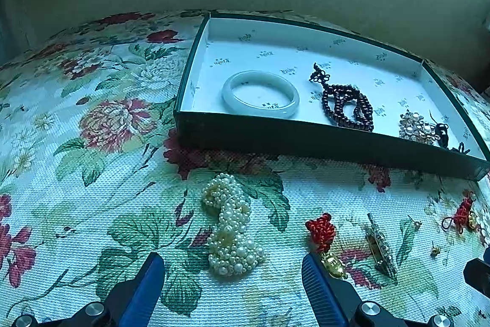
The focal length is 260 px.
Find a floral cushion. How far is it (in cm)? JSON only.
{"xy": [42, 193], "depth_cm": 15.7}
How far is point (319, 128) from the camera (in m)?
0.163
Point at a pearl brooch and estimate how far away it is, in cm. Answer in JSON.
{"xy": [232, 254], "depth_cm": 13.3}
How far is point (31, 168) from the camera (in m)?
0.168
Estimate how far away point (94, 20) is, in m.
0.396
